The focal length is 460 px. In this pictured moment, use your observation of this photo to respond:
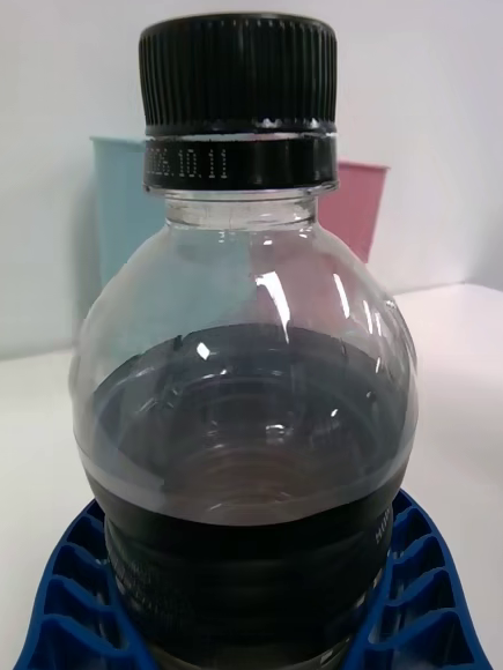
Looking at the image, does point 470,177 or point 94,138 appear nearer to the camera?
point 94,138

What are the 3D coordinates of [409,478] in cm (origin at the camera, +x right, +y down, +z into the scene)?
(12.2, 11.1, 34.8)

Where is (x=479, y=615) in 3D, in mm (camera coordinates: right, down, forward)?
(125, 154, 244)

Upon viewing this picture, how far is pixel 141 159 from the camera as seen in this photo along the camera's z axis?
0.350 metres

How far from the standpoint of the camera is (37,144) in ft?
1.402

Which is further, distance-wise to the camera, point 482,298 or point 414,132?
point 482,298

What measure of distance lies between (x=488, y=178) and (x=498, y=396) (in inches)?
21.93

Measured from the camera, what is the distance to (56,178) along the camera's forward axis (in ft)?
1.462

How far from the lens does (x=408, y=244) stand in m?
0.804

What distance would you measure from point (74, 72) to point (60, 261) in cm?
18.0

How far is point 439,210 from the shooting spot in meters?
0.820

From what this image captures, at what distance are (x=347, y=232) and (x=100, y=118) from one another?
0.900 ft

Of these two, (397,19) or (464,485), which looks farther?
(397,19)

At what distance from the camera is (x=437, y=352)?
0.596 meters

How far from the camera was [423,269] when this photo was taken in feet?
2.827

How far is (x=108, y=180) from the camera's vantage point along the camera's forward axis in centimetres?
37.4

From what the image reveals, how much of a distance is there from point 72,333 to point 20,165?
7.05 inches
